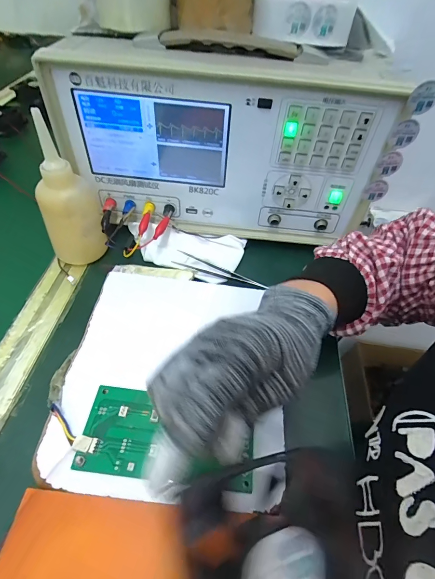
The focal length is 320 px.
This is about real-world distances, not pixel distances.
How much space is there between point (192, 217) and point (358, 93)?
219 mm

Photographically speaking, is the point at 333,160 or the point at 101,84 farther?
the point at 333,160

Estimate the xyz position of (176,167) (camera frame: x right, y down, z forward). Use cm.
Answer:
(-4.7, -14.0, 36.4)

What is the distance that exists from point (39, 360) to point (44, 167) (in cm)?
19.0

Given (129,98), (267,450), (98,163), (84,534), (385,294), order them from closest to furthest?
(84,534) → (267,450) → (385,294) → (129,98) → (98,163)

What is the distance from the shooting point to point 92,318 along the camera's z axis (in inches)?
12.60

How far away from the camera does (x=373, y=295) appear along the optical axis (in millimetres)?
276

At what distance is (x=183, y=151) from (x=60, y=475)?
1.052 feet

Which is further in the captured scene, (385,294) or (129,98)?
(129,98)

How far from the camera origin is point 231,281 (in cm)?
38.1

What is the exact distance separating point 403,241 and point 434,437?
0.191 m

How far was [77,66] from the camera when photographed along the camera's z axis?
29.5cm

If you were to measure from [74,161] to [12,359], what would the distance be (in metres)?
0.225

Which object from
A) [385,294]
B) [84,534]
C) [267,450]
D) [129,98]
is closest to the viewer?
[84,534]

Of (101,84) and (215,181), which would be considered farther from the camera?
(215,181)

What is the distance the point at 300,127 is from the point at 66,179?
0.242 metres

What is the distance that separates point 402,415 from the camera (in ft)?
0.712

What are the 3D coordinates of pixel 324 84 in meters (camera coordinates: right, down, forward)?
(0.095, -0.182, 0.280)

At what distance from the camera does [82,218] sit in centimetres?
34.8

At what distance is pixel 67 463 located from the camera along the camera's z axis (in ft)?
0.778

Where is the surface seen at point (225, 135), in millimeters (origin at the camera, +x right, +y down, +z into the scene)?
(8, -161, 331)

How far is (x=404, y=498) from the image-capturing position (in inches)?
7.30

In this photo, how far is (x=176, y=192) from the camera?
1.269ft
